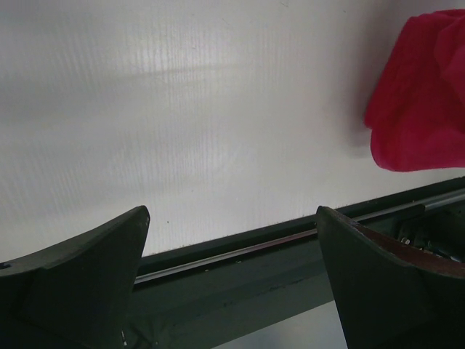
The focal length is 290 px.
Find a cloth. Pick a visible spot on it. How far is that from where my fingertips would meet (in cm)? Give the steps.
Where the fingertips would meet: pixel (231, 212), depth ≈ 14.9 cm
Cloth: pixel (415, 110), depth ≈ 27.1 cm
Ahead = object depth - fingertip depth = 27.1 - 14.9 = 12.2 cm
Right of the fingertips ≈ 17.5 cm
Down from the fingertips ≈ -8.2 cm
Straight-line distance = sqrt(ahead^2 + right^2 + down^2) = sqrt(12.2^2 + 17.5^2 + (-8.2)^2) = 22.9 cm
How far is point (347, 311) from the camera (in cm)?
10.8
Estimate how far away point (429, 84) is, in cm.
26.2
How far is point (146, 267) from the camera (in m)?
0.288
